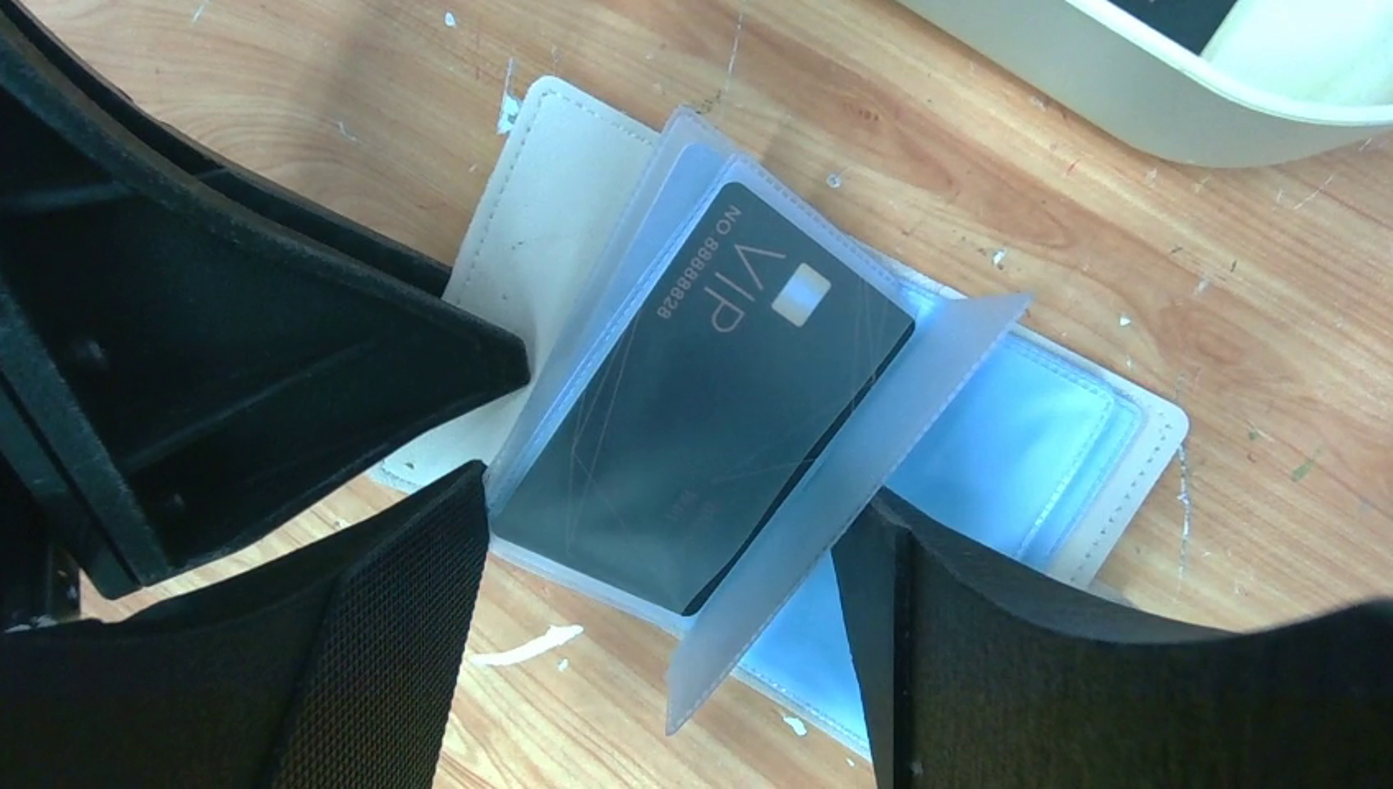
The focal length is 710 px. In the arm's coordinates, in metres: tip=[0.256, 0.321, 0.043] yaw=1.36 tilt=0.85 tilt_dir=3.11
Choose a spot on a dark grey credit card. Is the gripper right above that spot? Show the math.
Dark grey credit card: pixel (756, 346)
Where the gripper would land: (667, 479)
Error right in the image ≈ 0.019 m
Error up in the image ≈ 0.029 m
Image right, in the arm's axes = (cos(yaw), sin(yaw)) = (cos(1.36), sin(1.36)) = (0.209, 0.978)
Image up, in the arm's axes = (-sin(yaw), cos(yaw)) = (-0.978, 0.209)
Move = error right · image right + error up · image up = 0.019 · (0.209, 0.978) + 0.029 · (-0.978, 0.209) = (-0.024, 0.025) m
Goal = tip + move = (0.256, 0.321) + (-0.024, 0.025) = (0.232, 0.346) m
Distance to move = √((-0.024)² + 0.025²) = 0.035 m
Lined up (within 0.02 m)? 0.035 ≥ 0.02, so no
